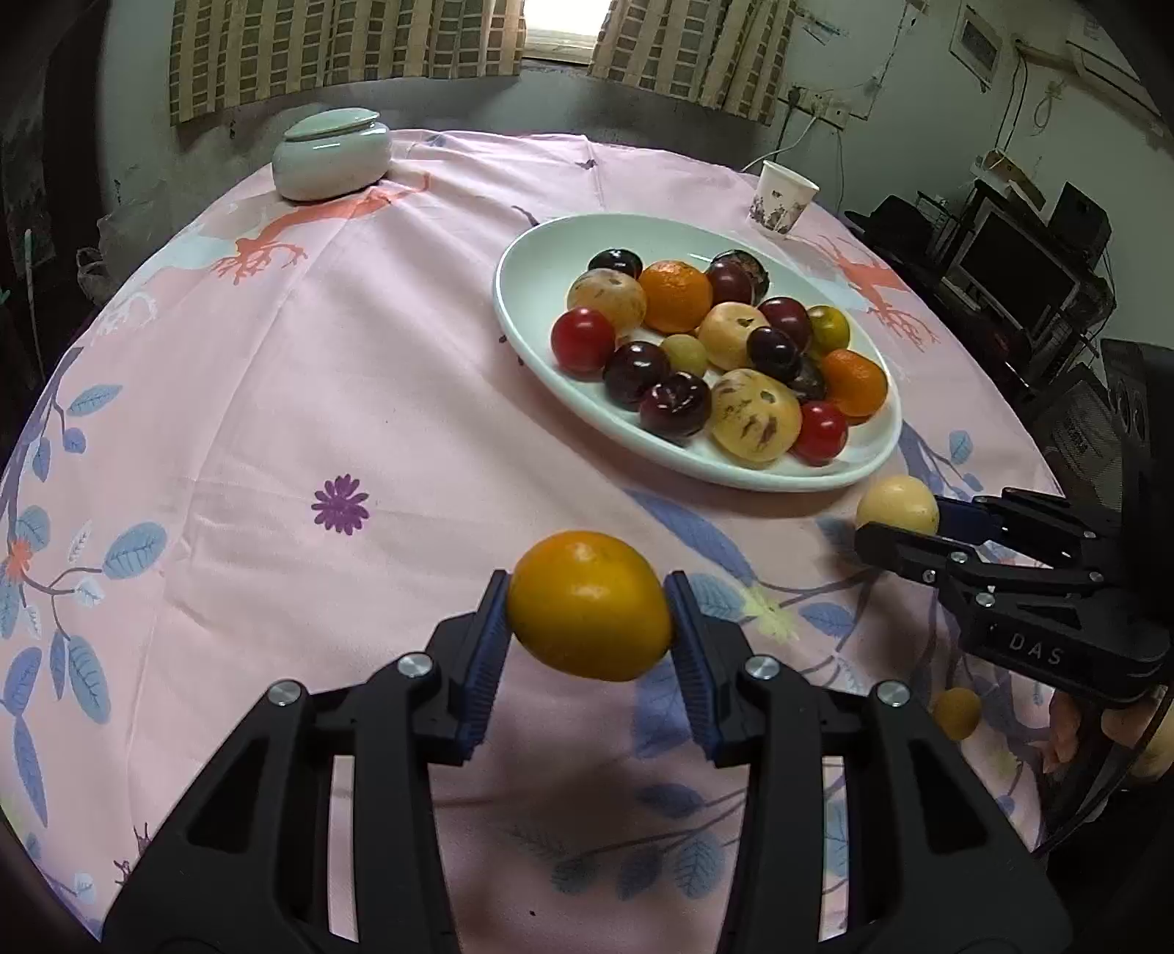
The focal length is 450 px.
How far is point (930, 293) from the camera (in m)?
0.838
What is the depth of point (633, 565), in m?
0.107
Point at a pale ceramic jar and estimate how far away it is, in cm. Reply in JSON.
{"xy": [332, 153], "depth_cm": 31.3}
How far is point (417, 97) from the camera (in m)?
0.755
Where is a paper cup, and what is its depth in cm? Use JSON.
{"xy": [784, 194], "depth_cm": 40.2}
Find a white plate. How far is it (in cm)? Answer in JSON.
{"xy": [544, 263], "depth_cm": 26.1}
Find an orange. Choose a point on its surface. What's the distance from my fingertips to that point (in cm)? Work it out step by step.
Where the fingertips would meet: at (585, 583), depth ≈ 13.1 cm
Orange: at (585, 604), depth ≈ 9.7 cm
Forward = object depth - fingertip depth = 9.7 - 13.1 = -3.4 cm
Right of the fingertips ≈ 0.0 cm
Down from the fingertips ≈ -0.4 cm
Total distance = sqrt(forward^2 + right^2 + down^2) = sqrt((-3.4)^2 + 0.0^2 + (-0.4)^2) = 3.4 cm
